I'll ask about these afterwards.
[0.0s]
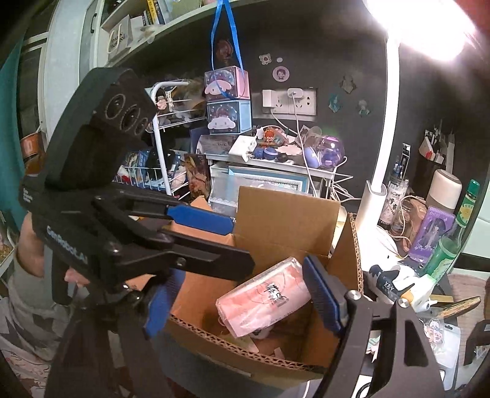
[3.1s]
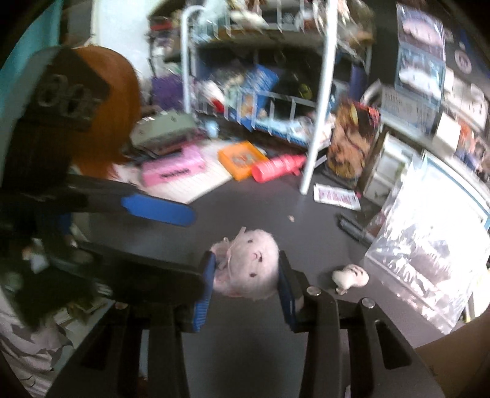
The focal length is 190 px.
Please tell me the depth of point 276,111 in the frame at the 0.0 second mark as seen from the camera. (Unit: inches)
roughly 19.9 inches
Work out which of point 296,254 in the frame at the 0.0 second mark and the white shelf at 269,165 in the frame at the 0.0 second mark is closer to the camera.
point 296,254 in the frame at the 0.0 second mark
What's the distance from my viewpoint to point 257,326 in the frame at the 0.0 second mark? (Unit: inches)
roughly 7.1 inches
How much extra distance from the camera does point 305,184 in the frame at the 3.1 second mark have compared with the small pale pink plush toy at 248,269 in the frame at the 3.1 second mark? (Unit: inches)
roughly 7.3 inches
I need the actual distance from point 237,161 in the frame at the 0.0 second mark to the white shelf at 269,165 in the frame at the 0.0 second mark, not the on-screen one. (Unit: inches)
roughly 3.1 inches
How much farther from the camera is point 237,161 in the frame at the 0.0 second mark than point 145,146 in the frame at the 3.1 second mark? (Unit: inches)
4.4 inches
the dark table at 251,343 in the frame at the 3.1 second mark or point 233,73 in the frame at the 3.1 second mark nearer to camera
the dark table at 251,343 in the frame at the 3.1 second mark
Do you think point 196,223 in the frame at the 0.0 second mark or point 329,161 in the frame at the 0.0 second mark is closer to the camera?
point 196,223 in the frame at the 0.0 second mark
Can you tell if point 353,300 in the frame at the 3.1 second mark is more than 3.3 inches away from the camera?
yes
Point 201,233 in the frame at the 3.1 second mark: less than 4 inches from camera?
no
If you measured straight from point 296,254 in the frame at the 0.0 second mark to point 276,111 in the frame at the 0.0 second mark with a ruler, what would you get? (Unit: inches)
roughly 17.5 inches
